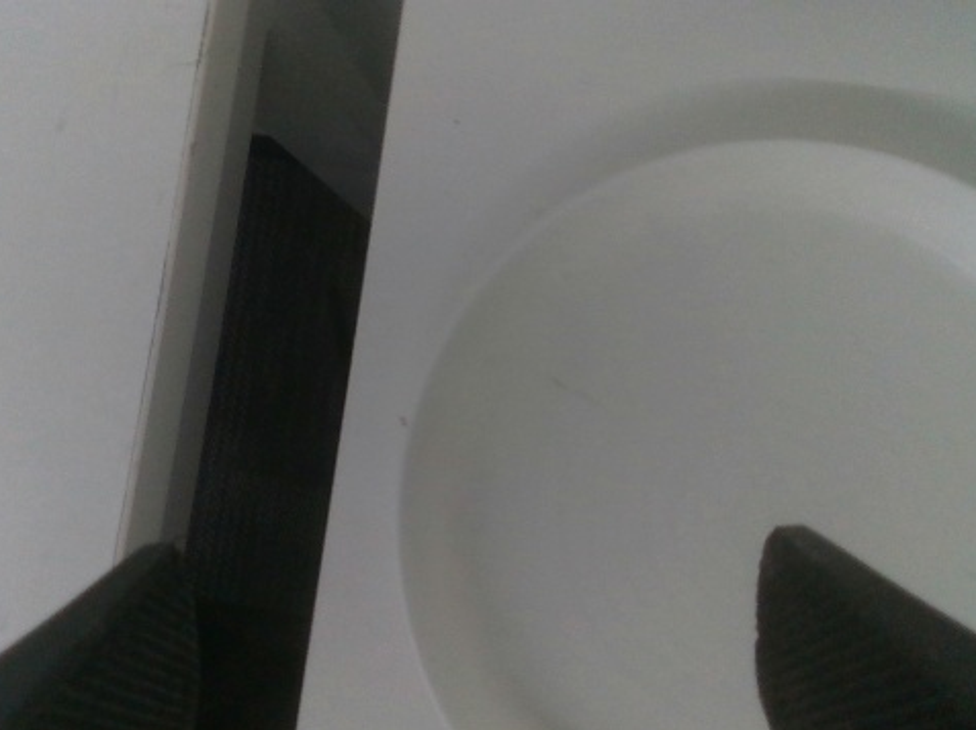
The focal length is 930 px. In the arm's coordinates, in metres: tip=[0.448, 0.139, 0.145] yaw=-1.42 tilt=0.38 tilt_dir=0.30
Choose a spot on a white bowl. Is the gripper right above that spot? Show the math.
White bowl: pixel (751, 409)
Going straight down, the gripper lands at: (492, 486)
Offset right in the picture ≈ 0.069 m
Offset up in the picture ≈ 0.019 m
Picture right, in the arm's axes = (cos(yaw), sin(yaw)) = (cos(-1.42), sin(-1.42)) = (0.150, -0.989)
Picture up, in the arm's axes = (-sin(yaw), cos(yaw)) = (0.989, 0.150)
Move = offset right × picture right + offset up × picture up = 0.069 × (0.150, -0.989) + 0.019 × (0.989, 0.150) = (0.029, -0.065) m
Goal = tip + move = (0.448, 0.139) + (0.029, -0.065) = (0.477, 0.074) m
Length of the move = √(0.029² + (-0.065)²) = 0.071 m
Lined up (within 0.02 m)? 0.071 ≥ 0.02, so no
